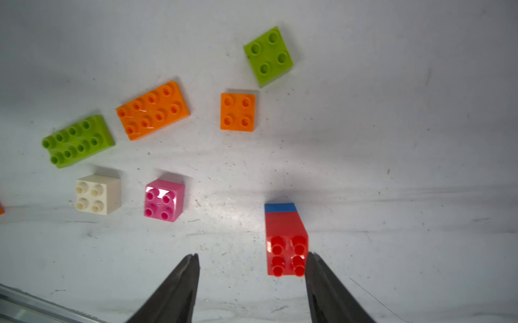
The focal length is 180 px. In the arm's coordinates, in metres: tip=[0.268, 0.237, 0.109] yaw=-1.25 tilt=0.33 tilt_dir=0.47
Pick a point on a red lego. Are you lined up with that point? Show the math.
Red lego: at (286, 234)
Going straight down, the gripper lands at: (258, 199)
Offset right in the image ≈ 0.022 m
Offset up in the image ≈ -0.006 m
Image right, in the arm's axes = (cos(yaw), sin(yaw)) = (cos(-1.25), sin(-1.25)) = (0.315, -0.949)
Image up, in the arm's axes = (-sin(yaw), cos(yaw)) = (0.949, 0.315)
Move = offset right × image right + offset up × image up = 0.022 × (0.315, -0.949) + (-0.006) × (0.949, 0.315) = (0.001, -0.023) m
Target = tip + move = (0.268, 0.237) + (0.001, -0.023) = (0.269, 0.214) m
Distance to move = √(0.001² + (-0.023)²) = 0.023 m
Lined up (within 0.02 m)? 0.023 ≥ 0.02, so no
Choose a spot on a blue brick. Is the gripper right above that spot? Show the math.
Blue brick: at (286, 206)
Going straight down, the gripper lands at: (258, 199)
Offset right in the image ≈ 0.028 m
Offset up in the image ≈ -0.004 m
Image right, in the arm's axes = (cos(yaw), sin(yaw)) = (cos(-1.25), sin(-1.25)) = (0.315, -0.949)
Image up, in the arm's axes = (-sin(yaw), cos(yaw)) = (0.949, 0.315)
Move = offset right × image right + offset up × image up = 0.028 × (0.315, -0.949) + (-0.004) × (0.949, 0.315) = (0.005, -0.028) m
Target = tip + move = (0.268, 0.237) + (0.005, -0.028) = (0.273, 0.209) m
Distance to move = √(0.005² + (-0.028)²) = 0.028 m
Lined up (within 0.02 m)? 0.028 ≥ 0.02, so no
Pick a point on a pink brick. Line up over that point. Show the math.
Pink brick: at (164, 193)
Going straight down, the gripper lands at: (258, 199)
Offset right in the image ≈ -0.090 m
Offset up in the image ≈ 0.010 m
Image right, in the arm's axes = (cos(yaw), sin(yaw)) = (cos(-1.25), sin(-1.25)) = (0.315, -0.949)
Image up, in the arm's axes = (-sin(yaw), cos(yaw)) = (0.949, 0.315)
Move = offset right × image right + offset up × image up = -0.090 × (0.315, -0.949) + 0.010 × (0.949, 0.315) = (-0.019, 0.089) m
Target = tip + move = (0.268, 0.237) + (-0.019, 0.089) = (0.249, 0.326) m
Distance to move = √((-0.019)² + 0.089²) = 0.091 m
Already lined up (within 0.02 m)? 0.091 ≥ 0.02, so no
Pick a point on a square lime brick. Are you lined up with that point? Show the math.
Square lime brick: at (267, 51)
Going straight down, the gripper lands at: (258, 199)
Offset right in the image ≈ 0.005 m
Offset up in the image ≈ 0.127 m
Image right, in the arm's axes = (cos(yaw), sin(yaw)) = (cos(-1.25), sin(-1.25)) = (0.315, -0.949)
Image up, in the arm's axes = (-sin(yaw), cos(yaw)) = (0.949, 0.315)
Move = offset right × image right + offset up × image up = 0.005 × (0.315, -0.949) + 0.127 × (0.949, 0.315) = (0.122, 0.035) m
Target = tip + move = (0.268, 0.237) + (0.122, 0.035) = (0.390, 0.272) m
Distance to move = √(0.122² + 0.035²) = 0.127 m
Lined up (within 0.02 m)? 0.127 ≥ 0.02, so no
